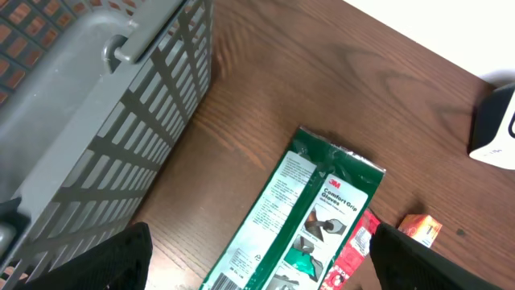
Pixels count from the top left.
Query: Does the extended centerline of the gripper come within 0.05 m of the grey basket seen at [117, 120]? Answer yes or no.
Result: No.
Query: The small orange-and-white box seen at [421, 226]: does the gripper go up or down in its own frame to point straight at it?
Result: Down.
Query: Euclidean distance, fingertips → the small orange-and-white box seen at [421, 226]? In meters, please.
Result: Approx. 0.350 m.
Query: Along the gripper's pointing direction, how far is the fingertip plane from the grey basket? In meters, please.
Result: Approx. 0.106 m.
